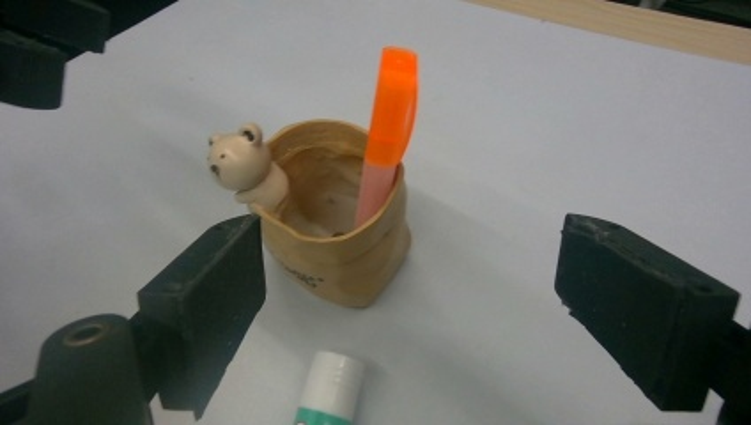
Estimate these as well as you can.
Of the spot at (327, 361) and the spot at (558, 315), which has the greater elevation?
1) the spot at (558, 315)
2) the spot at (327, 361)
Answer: 2) the spot at (327, 361)
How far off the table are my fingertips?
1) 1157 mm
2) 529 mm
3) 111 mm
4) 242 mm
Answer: 3) 111 mm
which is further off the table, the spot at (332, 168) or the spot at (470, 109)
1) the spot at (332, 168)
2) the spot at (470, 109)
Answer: 1) the spot at (332, 168)
